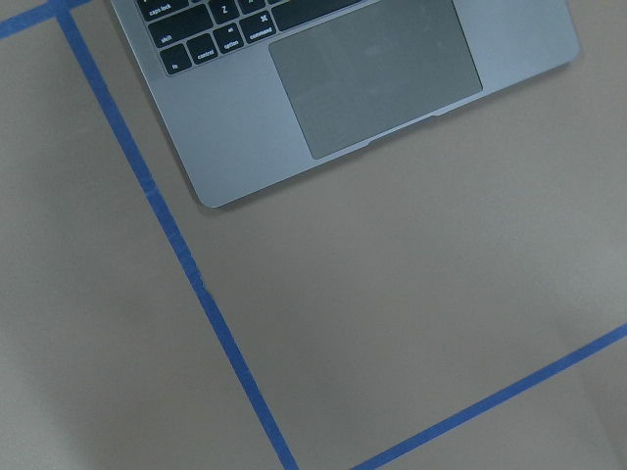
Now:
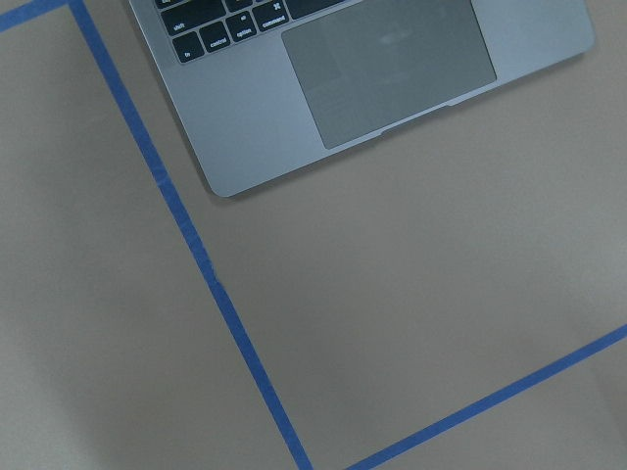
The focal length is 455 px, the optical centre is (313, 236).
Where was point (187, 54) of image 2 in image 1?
[175, 66]
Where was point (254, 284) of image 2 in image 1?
[243, 294]
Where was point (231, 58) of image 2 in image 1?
[218, 69]
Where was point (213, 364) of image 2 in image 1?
[202, 374]
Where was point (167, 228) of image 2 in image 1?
[155, 239]
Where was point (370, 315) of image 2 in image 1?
[359, 324]
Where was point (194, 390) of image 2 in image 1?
[184, 400]
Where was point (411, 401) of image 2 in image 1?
[401, 409]
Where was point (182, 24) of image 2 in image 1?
[169, 37]
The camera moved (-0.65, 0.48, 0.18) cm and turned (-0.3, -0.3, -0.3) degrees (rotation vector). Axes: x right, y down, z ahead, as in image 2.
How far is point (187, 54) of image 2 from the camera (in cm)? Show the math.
Same point in image 1: (175, 66)
Lens distortion: small
With the camera's turn undone = (175, 66) rotated by (0.3, 0.3, 0.3) degrees = (178, 63)
Disparity in x = 178 − 187 = -9 px, too small to triangulate
Estimated depth ≈ 30.6 cm
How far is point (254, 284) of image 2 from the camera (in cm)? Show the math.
Same point in image 1: (243, 294)
Lens distortion: small
With the camera's turn undone = (243, 294) rotated by (0.3, 0.3, 0.3) degrees = (245, 291)
Disparity in x = 245 − 254 = -9 px, too small to triangulate
Estimated depth ≈ 33.1 cm
